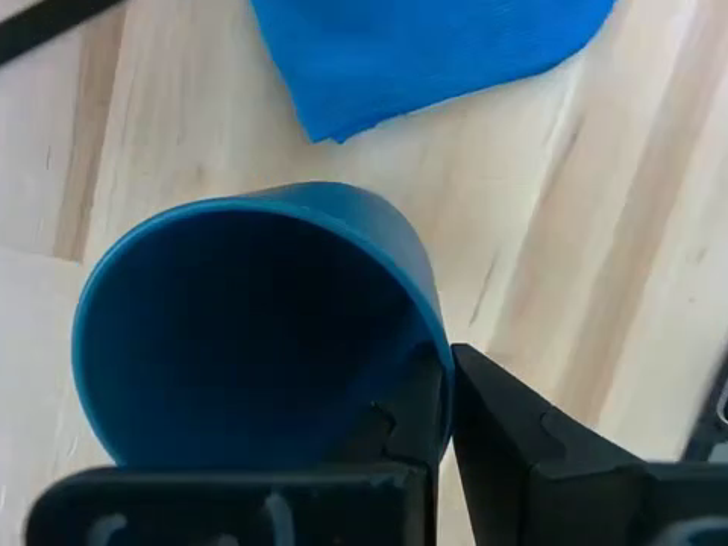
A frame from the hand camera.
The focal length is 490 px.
Given 90mm, is point (100, 217) nearer the camera than that?
A: No
B: Yes
=> A
So how far is point (710, 419) from point (545, 202)?
A: 258mm
B: 164mm
=> B
Point (624, 108) — depth?
A: 215mm
B: 100mm
C: 47mm
D: 461mm
=> A
Pick the farther one: point (710, 419) or point (288, 408).
A: point (288, 408)
B: point (710, 419)
=> B
how far away is point (257, 358) from the camera in this shot
A: 154mm
B: 99mm
=> A
Out of point (337, 492) and point (545, 202), which one is the farther away?
A: point (545, 202)
B: point (337, 492)
=> A
